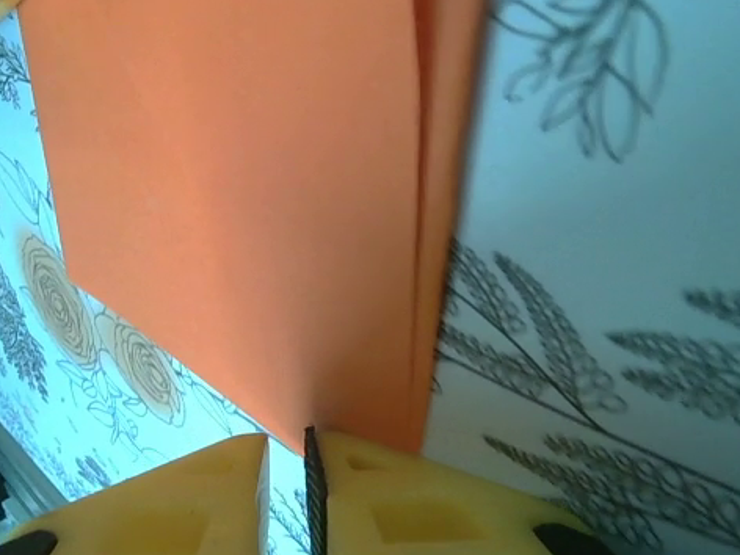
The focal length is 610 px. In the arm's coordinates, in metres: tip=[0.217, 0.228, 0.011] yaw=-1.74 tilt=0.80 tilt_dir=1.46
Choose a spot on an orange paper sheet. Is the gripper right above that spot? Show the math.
Orange paper sheet: pixel (253, 155)
Going straight down, the gripper lands at: (306, 449)
Gap right in the image ≈ -0.007 m
Gap up in the image ≈ 0.046 m
Image right, in the arm's axes = (cos(yaw), sin(yaw)) = (cos(-1.74), sin(-1.74)) = (-0.168, -0.986)
Image up, in the arm's axes = (-sin(yaw), cos(yaw)) = (0.986, -0.168)
Move = gap right * image right + gap up * image up = -0.007 * (-0.168, -0.986) + 0.046 * (0.986, -0.168) = (0.047, -0.001) m
Goal = tip + move = (0.217, 0.228) + (0.047, -0.001) = (0.264, 0.227) m
Length of the move = sqrt(0.047^2 + (-0.001)^2) = 0.047 m
Lined up (within 0.02 m)? 0.047 >= 0.02, so no
